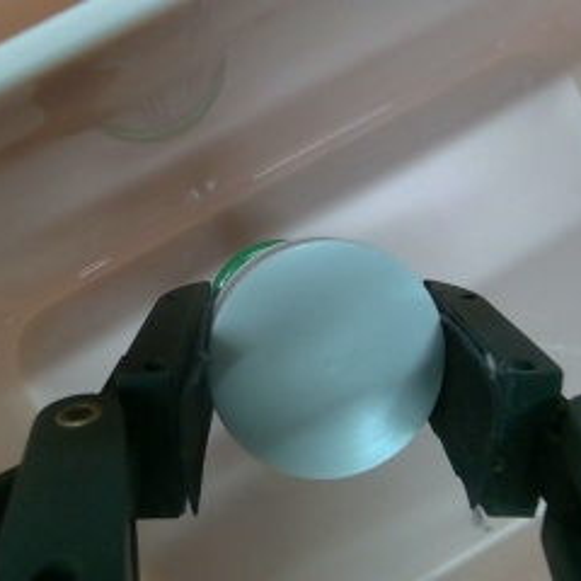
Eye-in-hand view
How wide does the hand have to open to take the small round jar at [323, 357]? 0.040 m
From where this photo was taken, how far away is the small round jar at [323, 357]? 0.088 m
